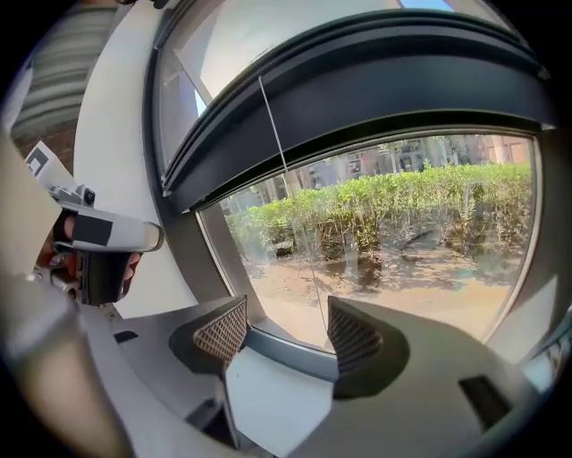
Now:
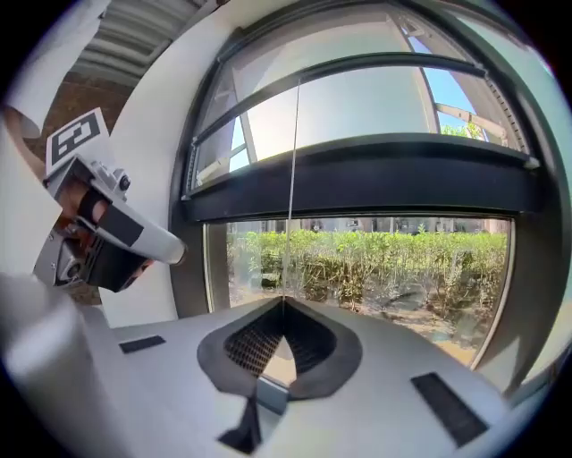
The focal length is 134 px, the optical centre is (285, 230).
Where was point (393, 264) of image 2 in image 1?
[404, 205]
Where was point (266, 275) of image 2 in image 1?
[280, 245]
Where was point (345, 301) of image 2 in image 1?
[363, 251]
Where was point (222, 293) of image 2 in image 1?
[238, 273]
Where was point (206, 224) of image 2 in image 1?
[198, 212]
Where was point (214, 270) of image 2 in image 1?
[222, 254]
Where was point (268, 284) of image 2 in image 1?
[284, 252]
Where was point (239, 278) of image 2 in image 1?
[255, 255]
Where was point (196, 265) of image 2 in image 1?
[202, 253]
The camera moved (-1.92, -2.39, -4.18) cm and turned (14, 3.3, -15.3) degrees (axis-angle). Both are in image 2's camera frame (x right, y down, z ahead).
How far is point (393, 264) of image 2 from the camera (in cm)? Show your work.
In image 1: (404, 205)
Lens distortion: too large to triangulate
Estimated depth ~ 109.7 cm
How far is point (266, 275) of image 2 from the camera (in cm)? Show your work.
In image 1: (280, 245)
Lens distortion: small
With the camera's turn undone = (280, 245) rotated by (-14, -3.3, 15.3) degrees = (263, 276)
Parallax in x = 263 - 266 = -3 px, too small to triangulate
Estimated depth ~ 137.4 cm
